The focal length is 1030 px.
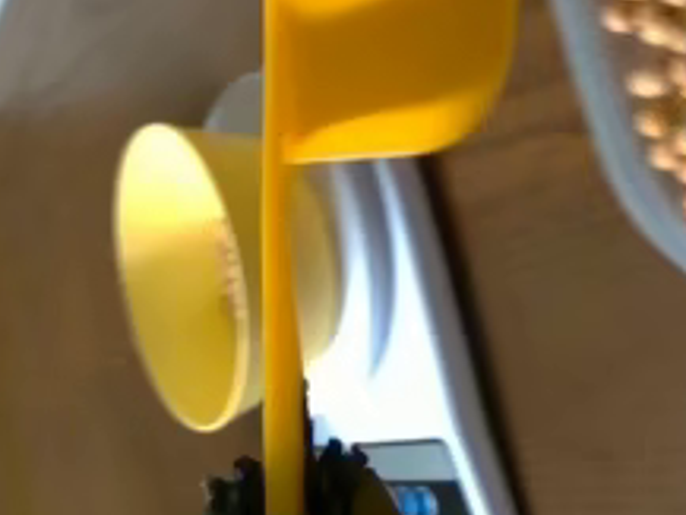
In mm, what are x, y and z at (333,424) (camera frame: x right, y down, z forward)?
(-5, 69, 434)

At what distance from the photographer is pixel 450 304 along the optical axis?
37.2cm

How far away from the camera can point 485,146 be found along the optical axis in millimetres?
358

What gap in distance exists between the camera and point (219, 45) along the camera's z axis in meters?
0.527

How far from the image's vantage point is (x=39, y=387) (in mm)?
983

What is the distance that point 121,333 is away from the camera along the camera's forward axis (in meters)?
0.734

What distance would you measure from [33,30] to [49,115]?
77 mm

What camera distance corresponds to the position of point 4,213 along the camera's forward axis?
100.5 cm

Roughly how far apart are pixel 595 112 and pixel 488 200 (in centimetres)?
15.2

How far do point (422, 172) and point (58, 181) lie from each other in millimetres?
513

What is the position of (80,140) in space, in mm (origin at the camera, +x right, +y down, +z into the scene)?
(-199, -89, 760)

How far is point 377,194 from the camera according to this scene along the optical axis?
372 mm

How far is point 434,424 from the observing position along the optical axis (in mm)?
371

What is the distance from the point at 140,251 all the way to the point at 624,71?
0.916 feet

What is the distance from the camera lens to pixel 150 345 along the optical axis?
438 mm

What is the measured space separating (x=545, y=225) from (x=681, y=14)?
14.7 centimetres

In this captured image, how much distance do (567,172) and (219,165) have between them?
11.8 cm

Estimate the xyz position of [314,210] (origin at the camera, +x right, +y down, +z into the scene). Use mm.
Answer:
(-11, -18, 375)
